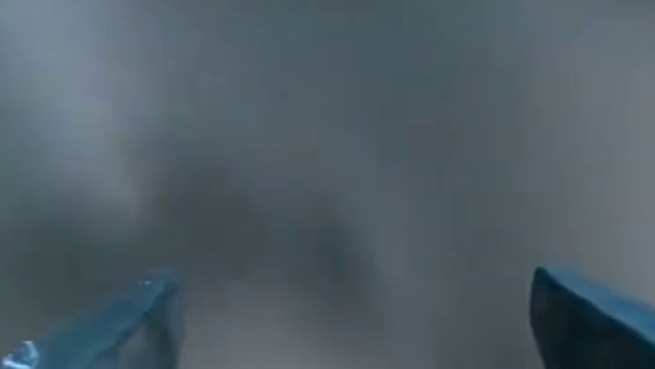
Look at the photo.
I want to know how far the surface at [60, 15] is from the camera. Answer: Around 6.8 in.
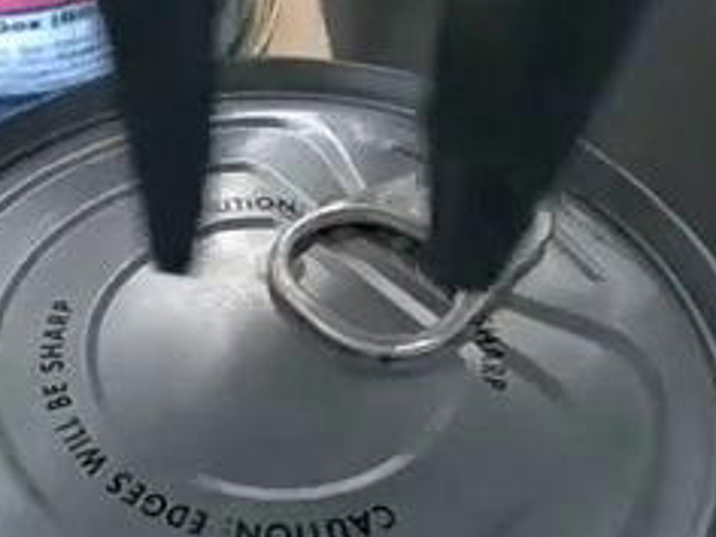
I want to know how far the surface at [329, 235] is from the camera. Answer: Around 3.9 in.
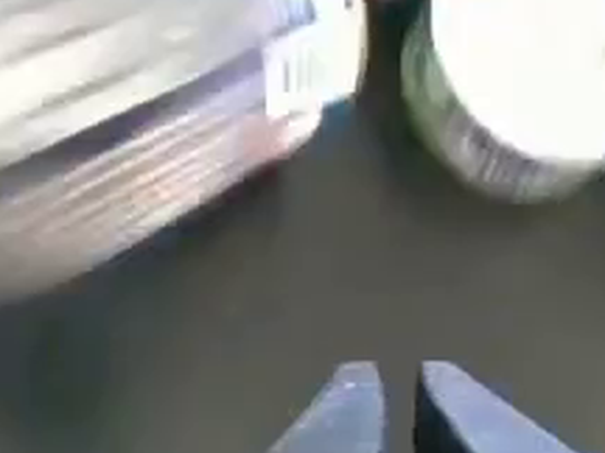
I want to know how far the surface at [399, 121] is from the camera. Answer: Around 12.4 in.
